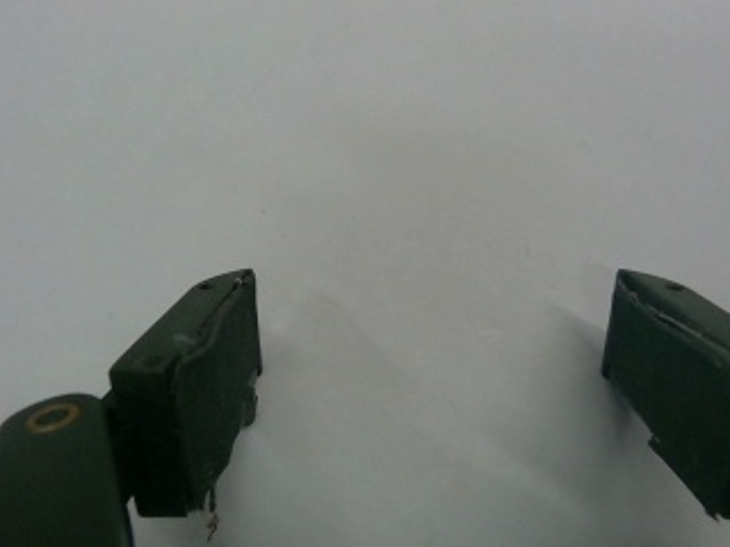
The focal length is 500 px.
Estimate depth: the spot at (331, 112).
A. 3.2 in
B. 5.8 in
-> B
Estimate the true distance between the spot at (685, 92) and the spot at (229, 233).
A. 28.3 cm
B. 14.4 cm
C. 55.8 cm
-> B
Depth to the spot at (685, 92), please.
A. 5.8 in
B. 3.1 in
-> A
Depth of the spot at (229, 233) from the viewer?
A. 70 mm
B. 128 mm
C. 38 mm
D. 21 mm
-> B
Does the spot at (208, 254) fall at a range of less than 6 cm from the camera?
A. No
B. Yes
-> A
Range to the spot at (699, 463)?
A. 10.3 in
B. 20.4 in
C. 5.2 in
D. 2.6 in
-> D
